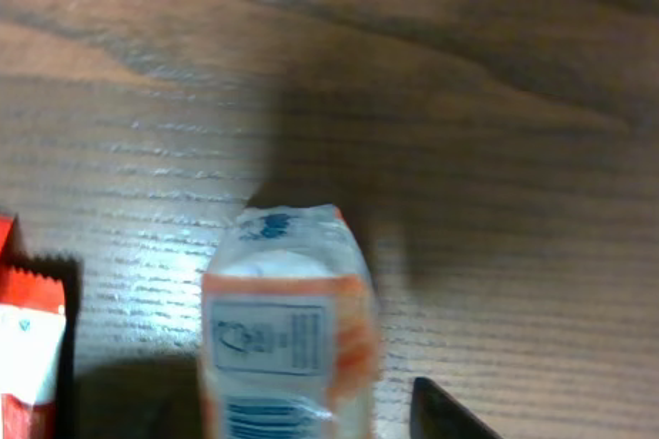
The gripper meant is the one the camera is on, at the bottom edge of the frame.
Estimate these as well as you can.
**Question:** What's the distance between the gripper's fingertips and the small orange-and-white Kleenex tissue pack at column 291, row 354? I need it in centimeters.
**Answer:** roughly 3.6 centimeters

